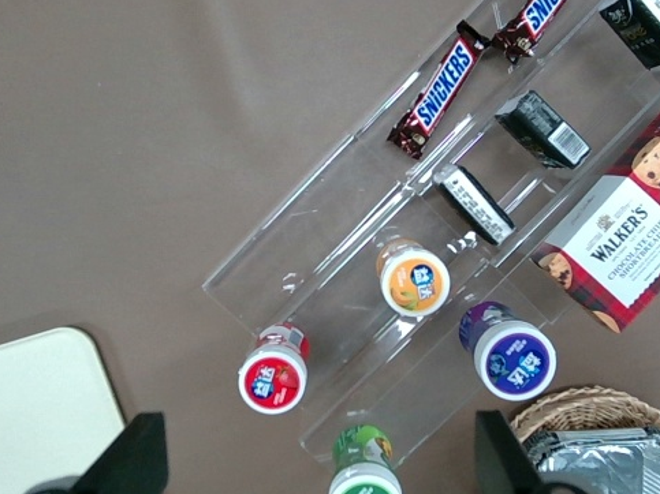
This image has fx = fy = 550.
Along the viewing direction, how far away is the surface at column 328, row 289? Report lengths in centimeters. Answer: The camera is 58.3 cm from the surface at column 328, row 289.
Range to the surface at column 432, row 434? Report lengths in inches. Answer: Maybe 23.7 in.
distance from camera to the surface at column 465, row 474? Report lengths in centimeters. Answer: Around 61.6 cm.
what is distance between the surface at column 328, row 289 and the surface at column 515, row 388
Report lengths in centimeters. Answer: Somewhere around 25.5 cm.
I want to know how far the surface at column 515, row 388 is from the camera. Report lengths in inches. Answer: Maybe 14.5 in.
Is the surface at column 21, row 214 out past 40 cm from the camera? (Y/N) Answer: Y
